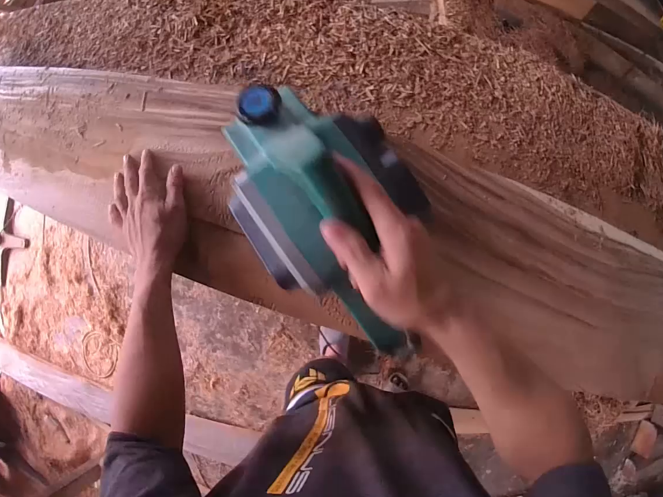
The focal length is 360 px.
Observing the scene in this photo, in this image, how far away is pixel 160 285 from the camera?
0.376 m

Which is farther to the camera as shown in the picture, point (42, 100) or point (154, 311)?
point (42, 100)

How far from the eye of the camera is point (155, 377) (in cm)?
34.0

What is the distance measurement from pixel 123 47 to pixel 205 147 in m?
0.345

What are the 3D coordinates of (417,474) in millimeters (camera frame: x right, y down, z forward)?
(86, 228, 301)

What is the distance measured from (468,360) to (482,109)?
0.400 m

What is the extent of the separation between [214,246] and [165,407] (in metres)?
0.208

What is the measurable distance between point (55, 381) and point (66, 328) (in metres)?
0.289

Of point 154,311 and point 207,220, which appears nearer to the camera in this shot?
point 154,311

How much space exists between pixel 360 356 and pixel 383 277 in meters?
1.228

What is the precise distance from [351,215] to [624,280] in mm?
473

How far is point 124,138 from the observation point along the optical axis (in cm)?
44.9

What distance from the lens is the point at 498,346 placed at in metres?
0.260

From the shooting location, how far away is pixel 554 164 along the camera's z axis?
480 mm

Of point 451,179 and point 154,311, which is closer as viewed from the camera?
point 154,311

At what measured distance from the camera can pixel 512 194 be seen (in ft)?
1.409

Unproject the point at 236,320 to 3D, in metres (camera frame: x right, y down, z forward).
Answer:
(-0.380, 0.288, 1.381)

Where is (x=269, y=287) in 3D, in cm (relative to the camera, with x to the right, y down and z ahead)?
(-7.6, 4.8, 43.4)

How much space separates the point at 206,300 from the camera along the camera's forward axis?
1412 millimetres

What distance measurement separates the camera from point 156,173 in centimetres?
43.3

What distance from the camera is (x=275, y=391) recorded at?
4.470 ft
